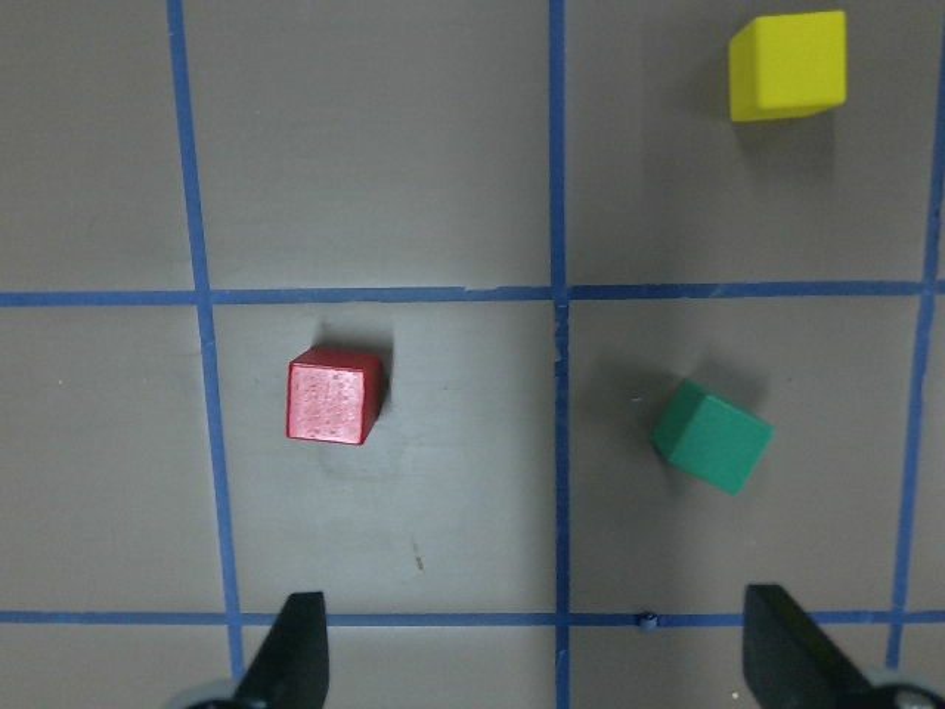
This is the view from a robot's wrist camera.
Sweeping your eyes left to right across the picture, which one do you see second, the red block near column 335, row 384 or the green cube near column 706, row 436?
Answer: the green cube
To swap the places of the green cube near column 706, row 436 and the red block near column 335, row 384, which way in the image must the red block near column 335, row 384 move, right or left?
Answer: right
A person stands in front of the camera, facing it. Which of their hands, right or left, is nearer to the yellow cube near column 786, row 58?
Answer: left
